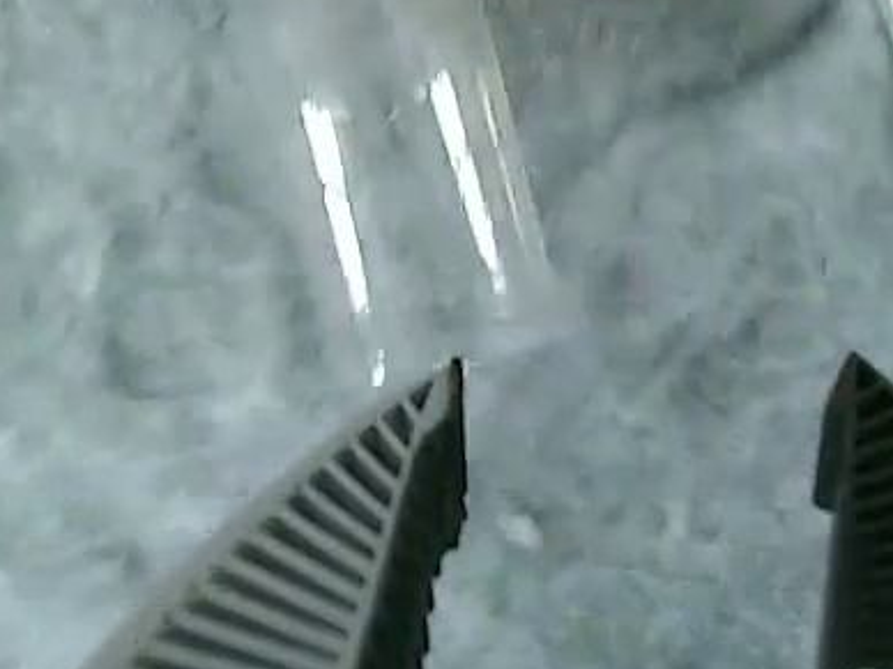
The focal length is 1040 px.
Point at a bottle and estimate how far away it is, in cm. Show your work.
Position in the image: (357, 24)
Edge pixels: (239, 73), (482, 9)
Size in the image = √((482 − 239)² + (73 − 9)²) = 251 px
Physical size ≈ 4.9 cm
Distance = focal length × physical size / size in the image = 1040 × 4.9 / 251 = 20.3 cm
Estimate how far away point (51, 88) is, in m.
0.21
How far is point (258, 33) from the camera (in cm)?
20.2
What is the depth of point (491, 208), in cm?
20.4
